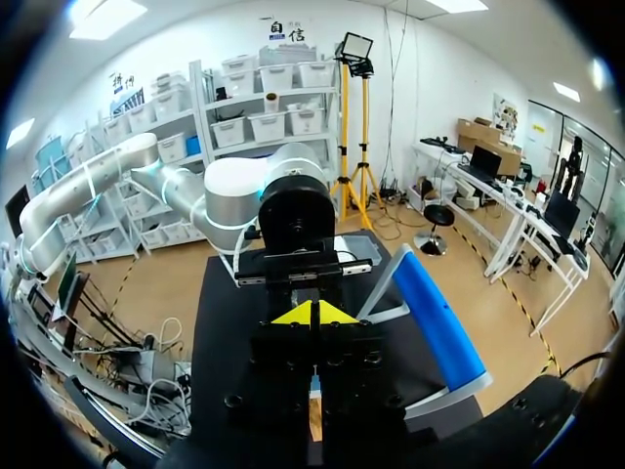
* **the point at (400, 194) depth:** 2.64 m.
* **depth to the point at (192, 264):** 1.78 m.
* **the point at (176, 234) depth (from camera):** 1.82 m.
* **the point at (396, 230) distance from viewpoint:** 2.12 m.
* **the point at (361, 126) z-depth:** 2.14 m.
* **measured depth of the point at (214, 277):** 0.67 m.
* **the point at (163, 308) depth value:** 1.34 m.
